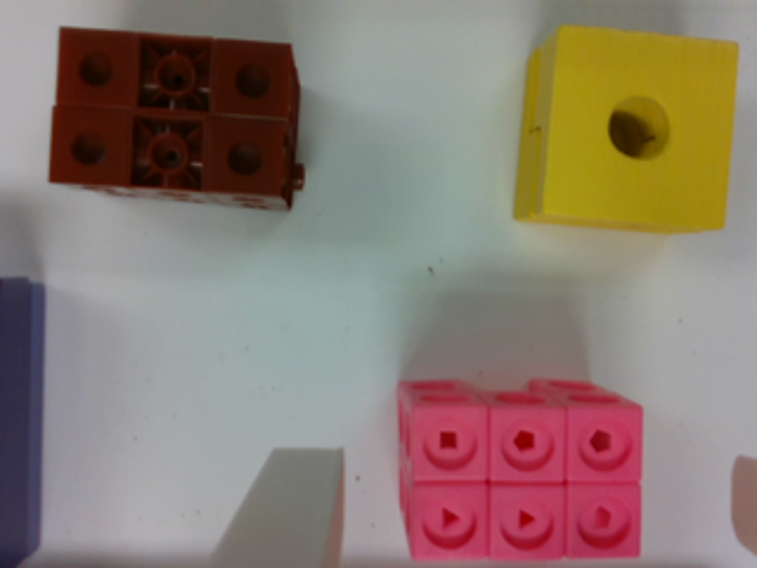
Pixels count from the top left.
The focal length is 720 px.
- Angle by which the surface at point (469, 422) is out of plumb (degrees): 79°
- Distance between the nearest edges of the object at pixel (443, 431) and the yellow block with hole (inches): 2 inches
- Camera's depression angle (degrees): 86°
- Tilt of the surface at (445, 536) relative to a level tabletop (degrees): 13°
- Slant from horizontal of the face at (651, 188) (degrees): 1°
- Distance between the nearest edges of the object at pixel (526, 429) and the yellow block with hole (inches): 2 inches
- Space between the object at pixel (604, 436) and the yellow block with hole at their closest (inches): 2 inches
